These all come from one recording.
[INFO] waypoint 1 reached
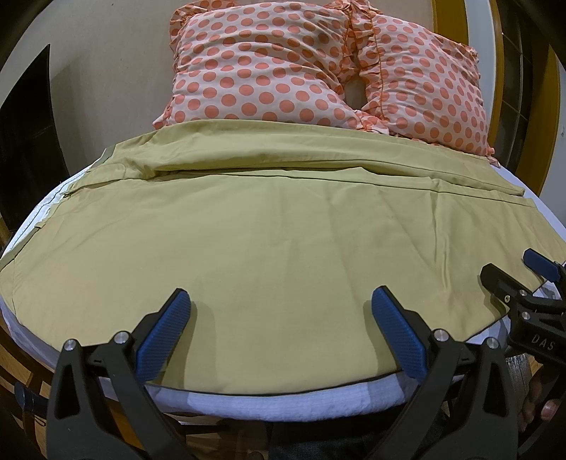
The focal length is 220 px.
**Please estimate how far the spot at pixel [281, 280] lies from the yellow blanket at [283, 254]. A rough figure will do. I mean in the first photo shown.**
21 millimetres

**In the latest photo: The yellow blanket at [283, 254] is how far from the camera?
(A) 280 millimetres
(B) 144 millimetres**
(B) 144 millimetres

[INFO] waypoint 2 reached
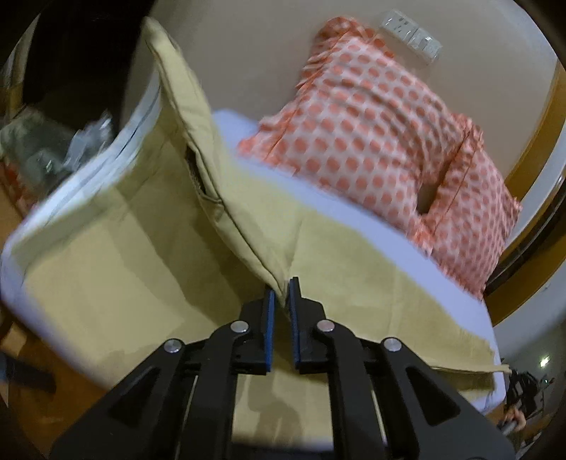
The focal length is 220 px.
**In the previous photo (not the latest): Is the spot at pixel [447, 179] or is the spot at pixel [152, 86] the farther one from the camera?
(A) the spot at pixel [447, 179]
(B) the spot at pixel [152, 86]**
(B) the spot at pixel [152, 86]

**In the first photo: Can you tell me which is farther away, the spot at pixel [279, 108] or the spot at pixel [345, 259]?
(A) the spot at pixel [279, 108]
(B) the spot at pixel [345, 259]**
(A) the spot at pixel [279, 108]

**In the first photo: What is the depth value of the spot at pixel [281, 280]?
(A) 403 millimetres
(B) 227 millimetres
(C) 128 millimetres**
(C) 128 millimetres

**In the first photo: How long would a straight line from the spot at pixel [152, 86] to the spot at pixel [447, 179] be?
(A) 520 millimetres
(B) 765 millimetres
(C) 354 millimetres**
(B) 765 millimetres

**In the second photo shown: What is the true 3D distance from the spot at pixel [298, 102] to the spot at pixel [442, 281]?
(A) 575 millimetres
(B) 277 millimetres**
(A) 575 millimetres

